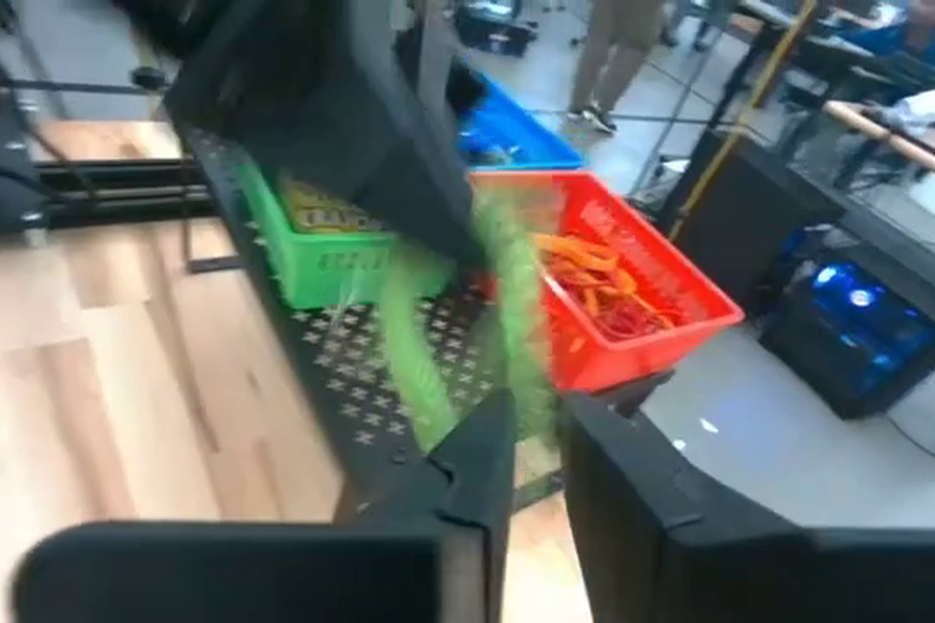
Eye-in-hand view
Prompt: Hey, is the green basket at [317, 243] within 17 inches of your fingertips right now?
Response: yes

